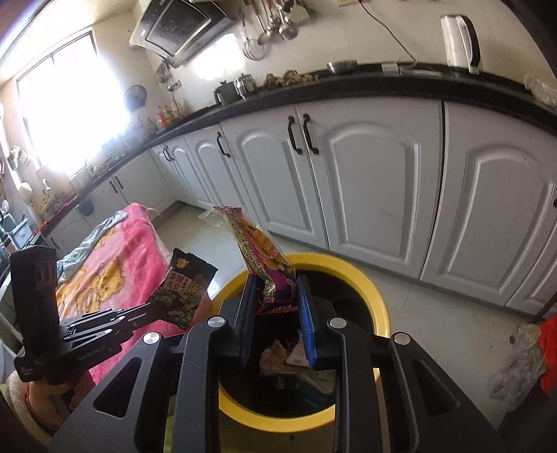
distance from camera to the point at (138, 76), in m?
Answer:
The point at (138, 76) is at a depth of 1.581 m.
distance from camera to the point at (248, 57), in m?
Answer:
The point at (248, 57) is at a depth of 1.012 m.
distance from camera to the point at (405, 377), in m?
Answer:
The point at (405, 377) is at a depth of 0.047 m.
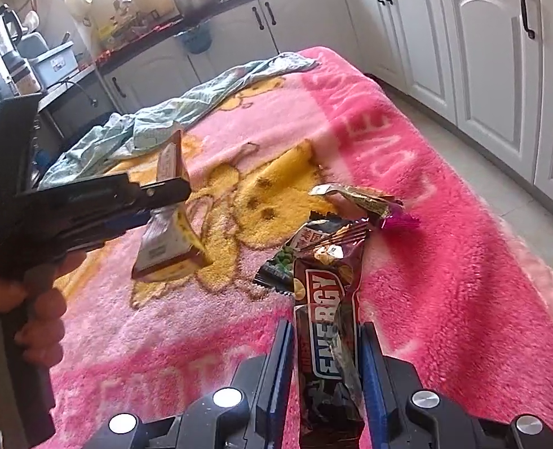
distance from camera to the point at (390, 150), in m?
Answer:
The point at (390, 150) is at a depth of 0.312 m.
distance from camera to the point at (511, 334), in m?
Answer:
The point at (511, 334) is at a depth of 0.149 m.
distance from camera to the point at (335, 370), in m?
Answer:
The point at (335, 370) is at a depth of 0.103 m.
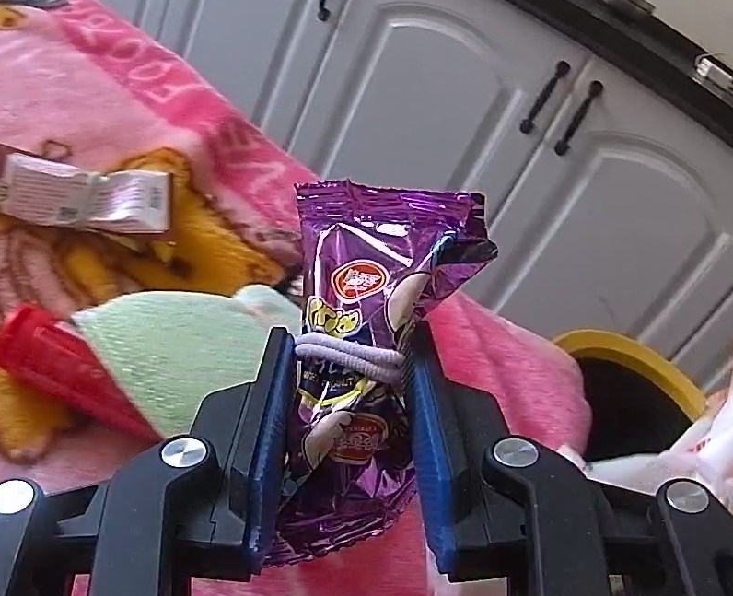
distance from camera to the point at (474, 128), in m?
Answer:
The point at (474, 128) is at a depth of 0.859 m.
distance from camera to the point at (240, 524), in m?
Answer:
The point at (240, 524) is at a depth of 0.072 m.
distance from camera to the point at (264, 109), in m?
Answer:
The point at (264, 109) is at a depth of 1.031 m.
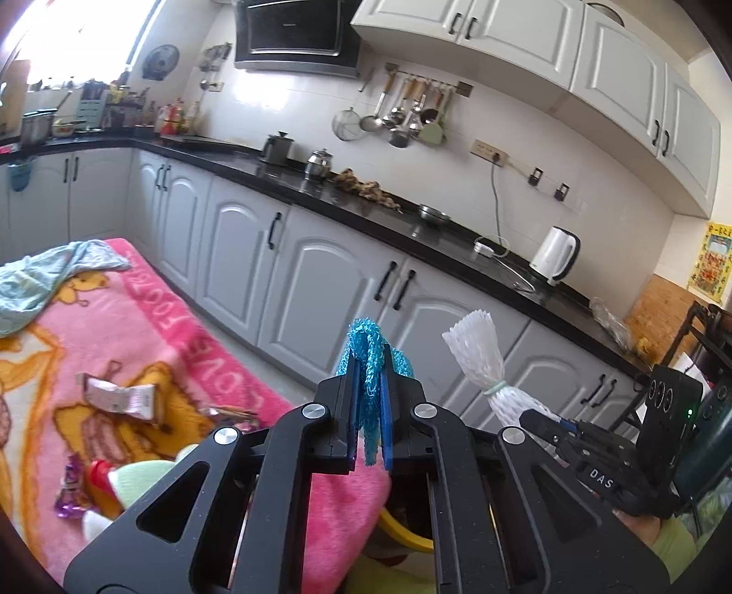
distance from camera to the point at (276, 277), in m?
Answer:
The point at (276, 277) is at a depth of 0.931 m.
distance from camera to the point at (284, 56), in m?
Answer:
The point at (284, 56) is at a depth of 1.099 m.
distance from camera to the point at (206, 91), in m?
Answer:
The point at (206, 91) is at a depth of 1.408 m.
